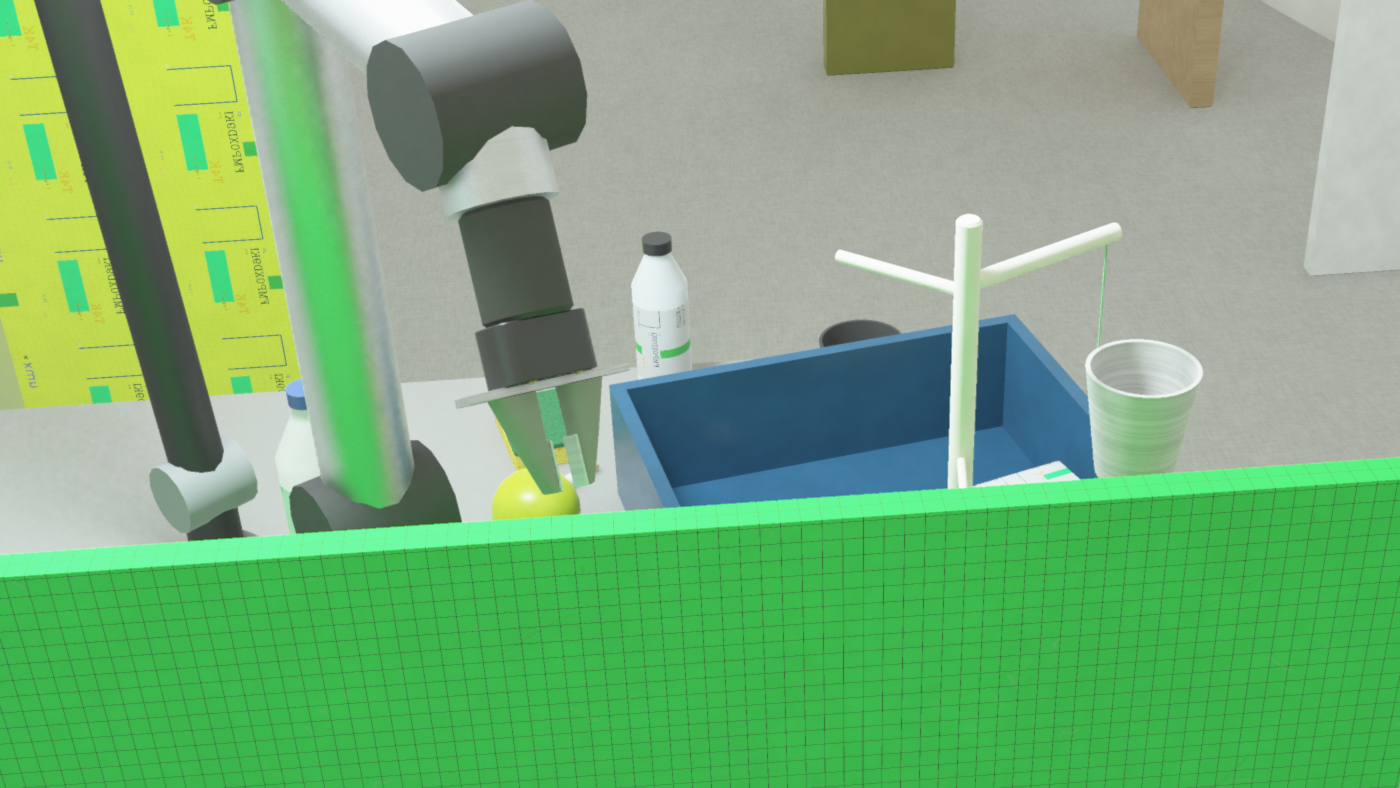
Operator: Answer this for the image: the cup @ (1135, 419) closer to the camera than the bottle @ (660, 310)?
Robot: Yes
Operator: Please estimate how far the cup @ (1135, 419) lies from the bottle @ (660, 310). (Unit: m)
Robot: Approximately 0.66 m
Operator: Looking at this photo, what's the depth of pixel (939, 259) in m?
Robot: Approximately 3.96 m
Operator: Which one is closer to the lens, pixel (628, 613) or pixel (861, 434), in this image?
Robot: Pixel (628, 613)
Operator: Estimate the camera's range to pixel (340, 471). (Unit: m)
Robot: Approximately 1.38 m
